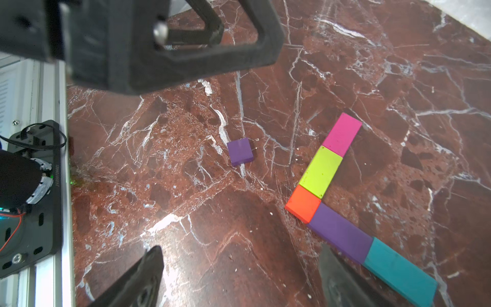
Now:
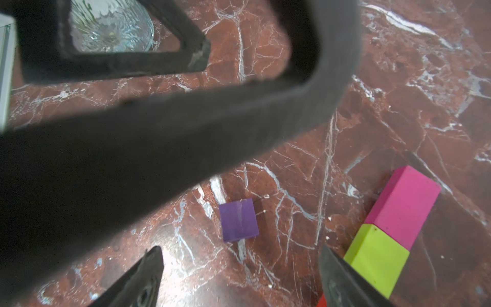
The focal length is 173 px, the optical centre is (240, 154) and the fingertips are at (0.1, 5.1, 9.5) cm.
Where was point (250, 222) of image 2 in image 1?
[247, 150]
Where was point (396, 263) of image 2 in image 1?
[335, 163]
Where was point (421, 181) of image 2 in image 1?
[350, 120]
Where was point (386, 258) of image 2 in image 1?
[329, 162]
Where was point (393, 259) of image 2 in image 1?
[333, 162]
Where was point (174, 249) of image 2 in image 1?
[198, 174]
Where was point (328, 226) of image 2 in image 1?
[297, 153]
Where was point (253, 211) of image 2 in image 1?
[248, 144]
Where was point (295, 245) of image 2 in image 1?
[276, 165]
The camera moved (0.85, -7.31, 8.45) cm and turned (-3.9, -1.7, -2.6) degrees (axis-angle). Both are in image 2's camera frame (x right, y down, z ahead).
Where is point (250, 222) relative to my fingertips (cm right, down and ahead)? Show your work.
In image 1: (247, 150)
Lens distortion: small
Corrected for the turn = (247, 150) rotated by (3.9, 1.7, 2.6) degrees = (253, 139)
Shift in y = 139 − 222 = -83 px
Pixels from centre = 139 − 154 = -15 px
Depth = (focal length × move down − pixels from centre × move ahead) / shift = (173 × (-7.31) − (-15) × 8.45) / (-83) = (-1264.63 − (-126.75)) / (-83) = -1137.88 / (-83) = 13.7 cm
Right of the camera ≈ 0.8 cm
Down from the camera ≈ 5.0 cm
From the fingertips = (right, down, depth) − fingertips = (0.8, 5.0, 13.7) − (0.1, 5.1, 9.5) = (0.7, -0.1, 4.2) cm
Is that point where the fingertips would close? no
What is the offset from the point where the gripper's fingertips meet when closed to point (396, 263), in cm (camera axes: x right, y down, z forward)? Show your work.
In image 1: (335, 163)
Lens distortion: small
Corrected for the turn = (335, 163) rotated by (3.9, 1.7, 2.6) degrees = (341, 156)
Shift in y = 156 − 263 = -107 px
Pixels from centre = 156 − 154 = 2 px
Depth = (focal length × move down − pixels from centre × move ahead) / shift = (173 × (-7.31) − 2 × 8.45) / (-107) = (-1264.63 − 16.9) / (-107) = -1281.53 / (-107) = 12.0 cm
Right of the camera ≈ 10.9 cm
Down from the camera ≈ 7.1 cm
From the fingertips = (right, down, depth) − fingertips = (10.9, 7.1, 12.0) − (0.1, 5.1, 9.5) = (10.8, 2.0, 2.5) cm
Is that point where the fingertips would close? no
